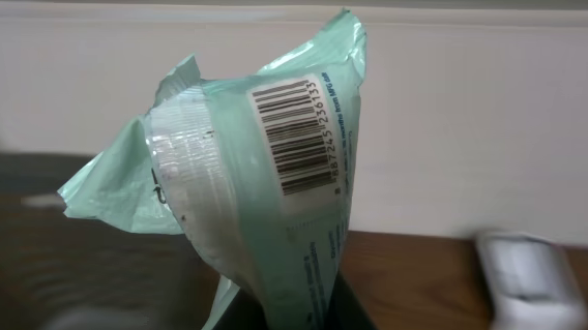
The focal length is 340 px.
Question: Could you tell me how far apart the point at (304,76) and the point at (196,231) really are (cm)? Answer in JSON.
Answer: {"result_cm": 3.9}

Question: Could you tell me how far apart the point at (370,290) and the point at (586,39) really are (cm)? Answer in JSON.
Answer: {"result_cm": 40.3}

Question: Could you tell me how far apart the point at (538,296) and the point at (519,193) really are (cm)? Answer in JSON.
Answer: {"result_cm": 14.1}

Question: In this picture, how far from the camera is the point at (196,231) (cm)? Answer in JSON.
Answer: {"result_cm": 6.7}

Question: In this picture, how far from the camera is the point at (370,290) (cm)? Answer in JSON.
Answer: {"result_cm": 51.1}

Question: what depth is the point at (519,193) at
In cm, please. Answer in JSON.
Answer: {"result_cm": 49.3}

Question: Can you tell if the point at (227,150) is more than 5cm away from the camera? Answer in JSON.
Answer: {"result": true}

Question: How much greater is the camera distance to the point at (538,296) than to the point at (304,76) (cm)? Answer in JSON.
Answer: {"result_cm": 36.0}

